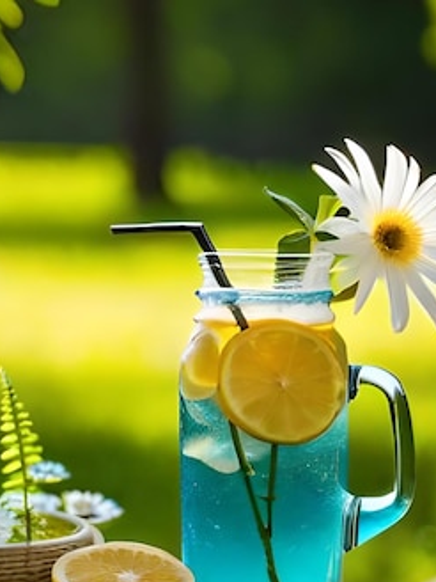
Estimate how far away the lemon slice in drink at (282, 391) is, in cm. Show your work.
Edge pixels: (218, 382), (348, 382)
Physical size ≈ 5.6 cm
Size in the image = 348 - 218 = 130 px
Focal length ≈ 3110 px
Distance from the camera = focal length · physical size / size in the image = 3110 · 5.6 / 130 = 134.0 cm
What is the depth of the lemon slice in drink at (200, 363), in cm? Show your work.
Edge pixels: (203, 325), (194, 400)
Physical size ≈ 3.3 cm
Size in the image = √((203 - 194)² + (400 - 325)²) = 76 px
Distance from the camera = focal length · physical size / size in the image = 3110 · 3.3 / 76 = 135.0 cm
